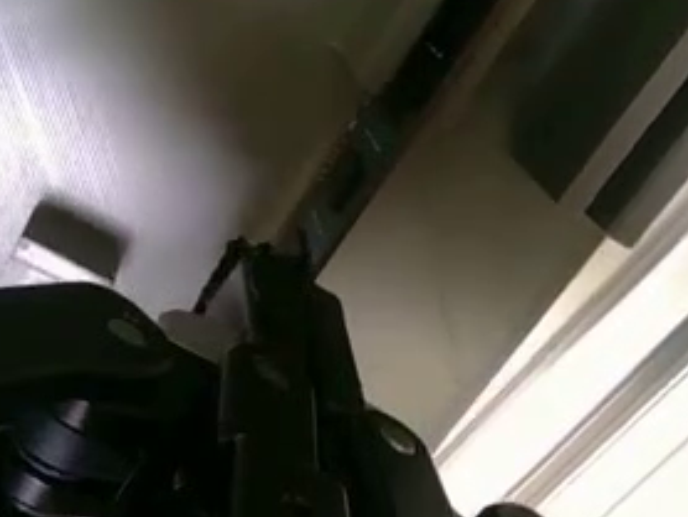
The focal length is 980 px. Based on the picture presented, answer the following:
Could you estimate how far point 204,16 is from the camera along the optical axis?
15.6 centimetres

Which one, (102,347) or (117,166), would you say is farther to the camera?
(117,166)

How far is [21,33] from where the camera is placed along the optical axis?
153mm

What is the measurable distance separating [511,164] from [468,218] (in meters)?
0.011

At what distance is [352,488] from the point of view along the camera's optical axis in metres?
0.112

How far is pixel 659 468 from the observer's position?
0.209 meters

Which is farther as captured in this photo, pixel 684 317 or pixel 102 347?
pixel 684 317

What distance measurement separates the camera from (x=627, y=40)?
6.50 inches

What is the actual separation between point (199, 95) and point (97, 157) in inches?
0.78

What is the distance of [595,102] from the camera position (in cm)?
16.3

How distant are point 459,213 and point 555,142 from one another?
19mm

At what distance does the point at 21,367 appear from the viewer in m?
0.092

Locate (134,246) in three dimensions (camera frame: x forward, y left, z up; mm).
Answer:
(168, 36, 2)

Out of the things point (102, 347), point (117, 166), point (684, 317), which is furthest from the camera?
point (684, 317)

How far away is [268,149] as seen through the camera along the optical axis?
0.542 ft

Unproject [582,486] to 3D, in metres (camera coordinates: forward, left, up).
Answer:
(0.209, -0.050, -0.048)

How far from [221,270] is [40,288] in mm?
61

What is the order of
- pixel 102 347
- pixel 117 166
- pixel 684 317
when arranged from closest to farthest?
pixel 102 347
pixel 117 166
pixel 684 317

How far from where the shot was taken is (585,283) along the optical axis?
0.619ft

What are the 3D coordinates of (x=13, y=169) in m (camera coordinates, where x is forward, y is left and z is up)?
(0.160, 0.055, 0.015)

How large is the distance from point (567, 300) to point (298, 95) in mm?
66

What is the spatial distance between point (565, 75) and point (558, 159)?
14 mm
